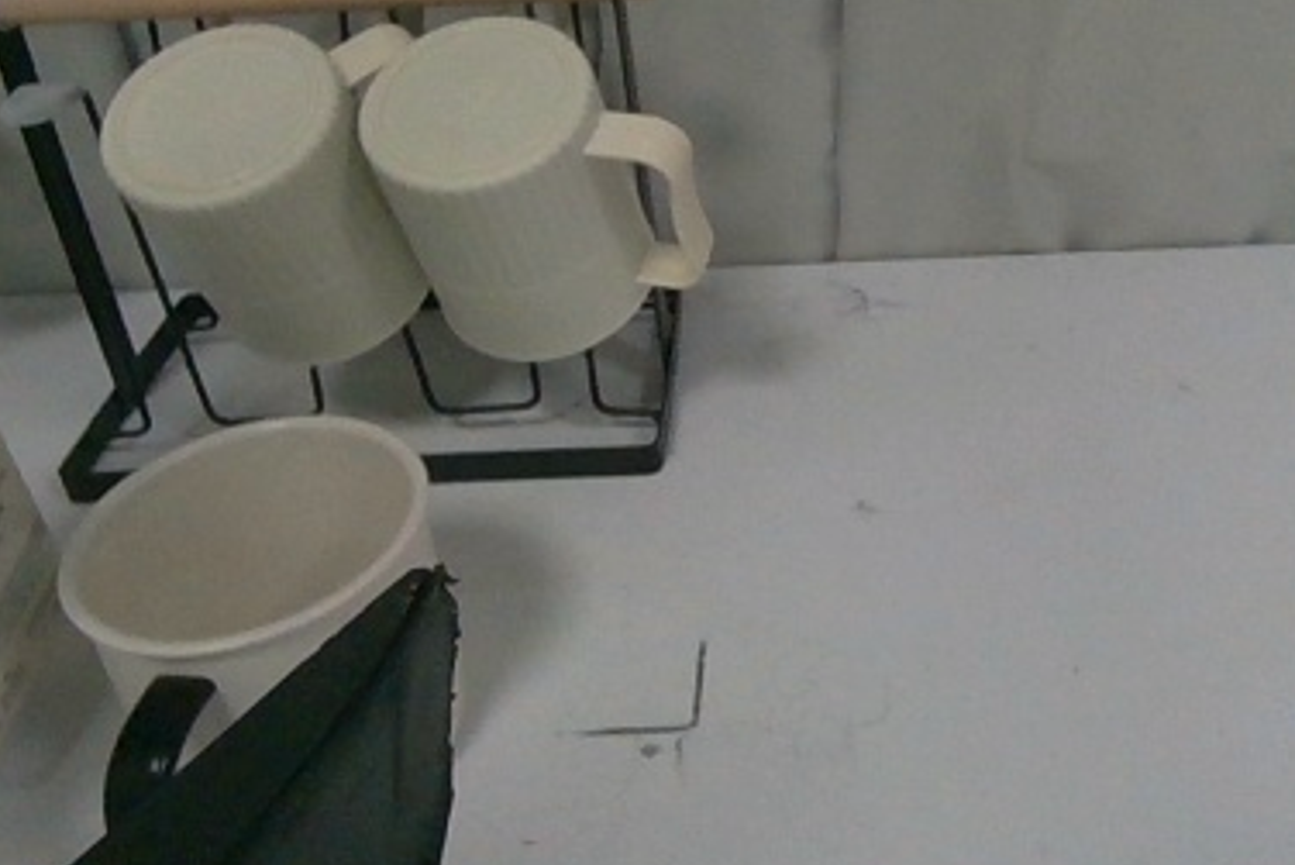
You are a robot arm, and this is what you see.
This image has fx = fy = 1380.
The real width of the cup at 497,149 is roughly 8.8 cm.
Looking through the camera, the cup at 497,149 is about 41.5 cm away.
